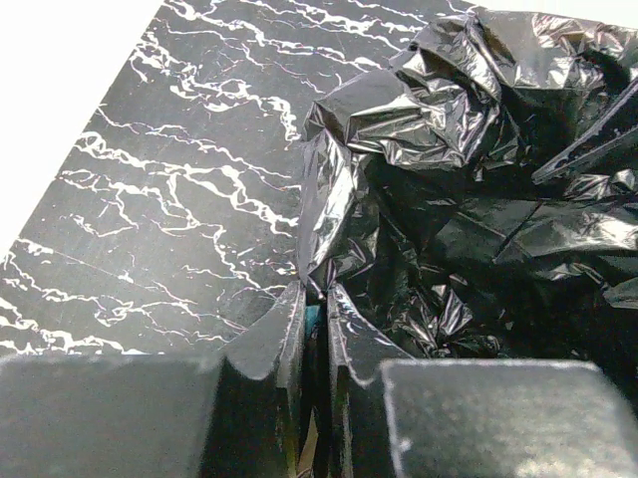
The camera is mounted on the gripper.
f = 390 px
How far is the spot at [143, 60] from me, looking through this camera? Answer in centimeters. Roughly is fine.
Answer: That's 48 cm.
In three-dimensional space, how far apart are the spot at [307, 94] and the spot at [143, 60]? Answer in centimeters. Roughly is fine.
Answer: I'd say 21 cm.
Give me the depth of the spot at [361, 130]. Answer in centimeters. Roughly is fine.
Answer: Estimated at 14 cm.
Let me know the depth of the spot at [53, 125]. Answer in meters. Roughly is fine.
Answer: Roughly 0.45 m.
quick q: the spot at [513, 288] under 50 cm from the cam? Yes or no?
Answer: yes
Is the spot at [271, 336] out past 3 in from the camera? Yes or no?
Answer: yes
